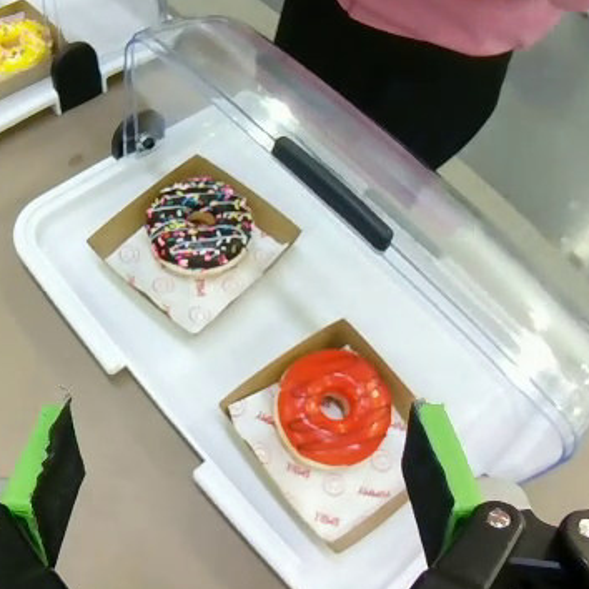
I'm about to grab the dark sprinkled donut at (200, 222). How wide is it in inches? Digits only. 3.6
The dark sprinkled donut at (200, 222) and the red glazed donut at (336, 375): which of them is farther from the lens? dark sprinkled donut
